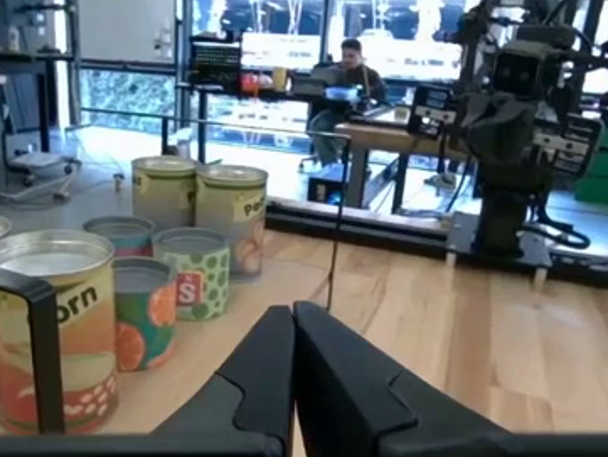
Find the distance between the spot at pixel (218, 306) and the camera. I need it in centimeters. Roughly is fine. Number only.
44
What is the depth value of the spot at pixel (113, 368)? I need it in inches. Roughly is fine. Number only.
12
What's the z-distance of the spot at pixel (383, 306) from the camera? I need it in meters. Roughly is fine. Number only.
0.60
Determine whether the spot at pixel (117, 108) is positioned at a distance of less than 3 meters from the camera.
No.
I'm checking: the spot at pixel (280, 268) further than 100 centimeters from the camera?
No.
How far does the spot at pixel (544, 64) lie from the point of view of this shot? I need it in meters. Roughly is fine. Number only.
0.56
